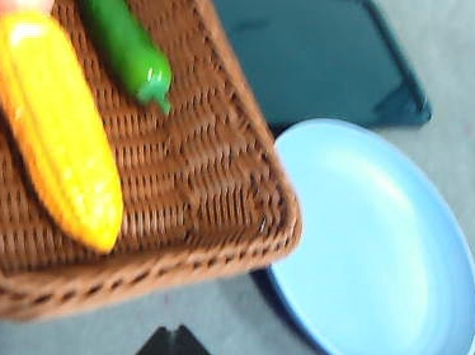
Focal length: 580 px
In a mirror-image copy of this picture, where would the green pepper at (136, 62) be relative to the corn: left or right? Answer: left
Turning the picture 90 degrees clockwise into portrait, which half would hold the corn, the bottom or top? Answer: top
